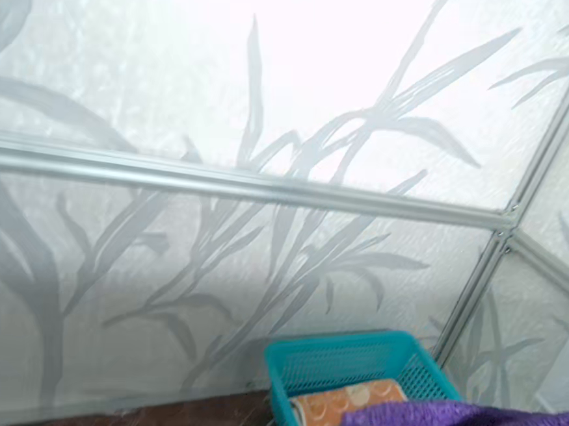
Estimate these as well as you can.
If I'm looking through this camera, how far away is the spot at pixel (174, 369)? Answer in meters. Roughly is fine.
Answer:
roughly 0.80 m
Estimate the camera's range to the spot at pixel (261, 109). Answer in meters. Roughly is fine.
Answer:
roughly 0.62 m
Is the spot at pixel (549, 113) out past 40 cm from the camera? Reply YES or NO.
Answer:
YES
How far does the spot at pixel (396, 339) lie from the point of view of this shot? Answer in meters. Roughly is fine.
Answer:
roughly 0.91 m
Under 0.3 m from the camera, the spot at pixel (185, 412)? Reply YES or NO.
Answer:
NO
